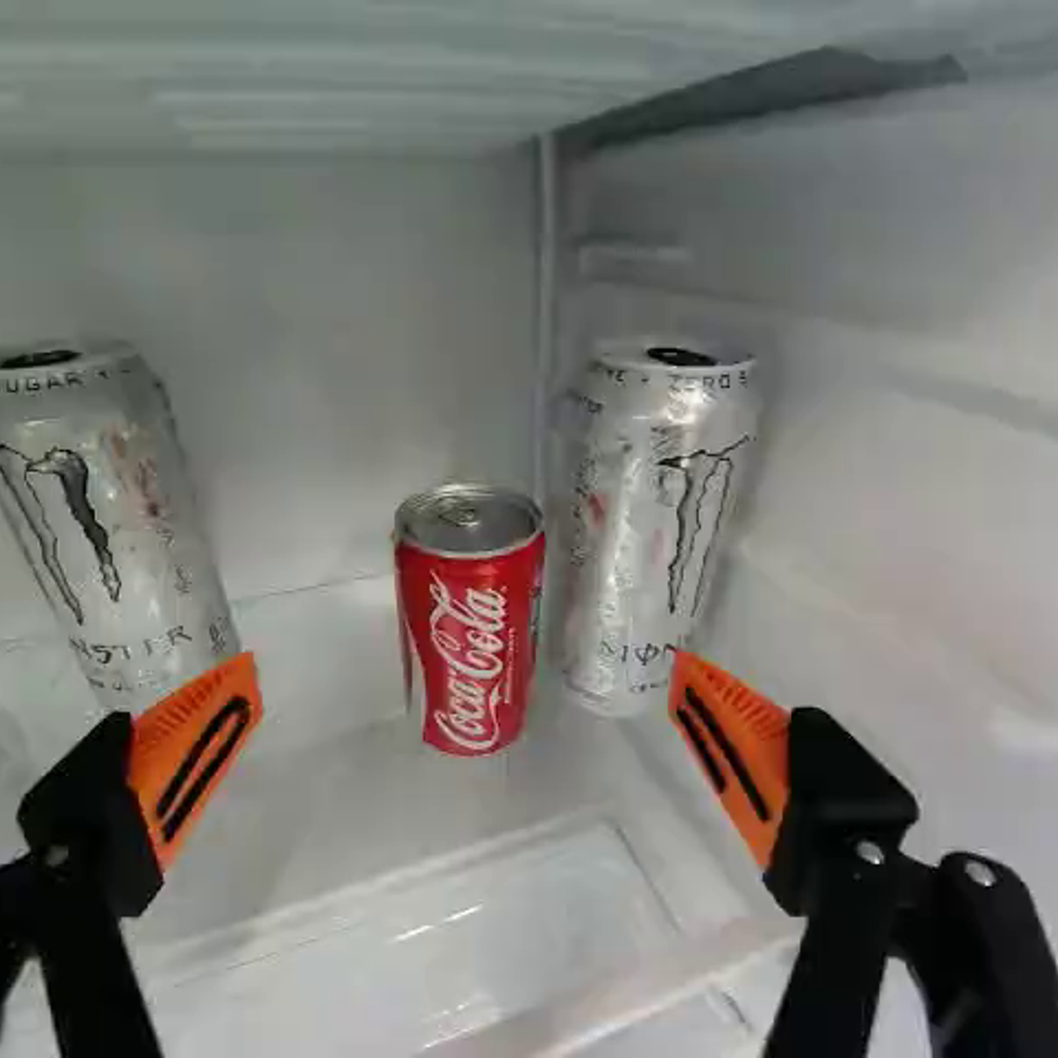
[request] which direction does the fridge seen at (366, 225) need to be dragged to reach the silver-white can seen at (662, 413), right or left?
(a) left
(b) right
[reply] b
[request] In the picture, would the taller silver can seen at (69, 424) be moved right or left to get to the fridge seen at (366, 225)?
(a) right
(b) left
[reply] a
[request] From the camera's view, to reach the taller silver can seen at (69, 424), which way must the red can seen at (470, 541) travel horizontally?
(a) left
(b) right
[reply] a
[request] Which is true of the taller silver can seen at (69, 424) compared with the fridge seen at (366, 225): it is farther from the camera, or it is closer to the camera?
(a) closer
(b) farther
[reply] a
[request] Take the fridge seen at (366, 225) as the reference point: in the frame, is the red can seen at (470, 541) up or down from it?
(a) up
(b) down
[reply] b
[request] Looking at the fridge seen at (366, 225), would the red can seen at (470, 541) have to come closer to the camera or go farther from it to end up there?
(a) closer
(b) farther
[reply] b
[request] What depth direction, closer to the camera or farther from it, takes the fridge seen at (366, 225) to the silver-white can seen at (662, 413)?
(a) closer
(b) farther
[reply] a
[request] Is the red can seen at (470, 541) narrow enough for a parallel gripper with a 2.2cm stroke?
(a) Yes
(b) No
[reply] b
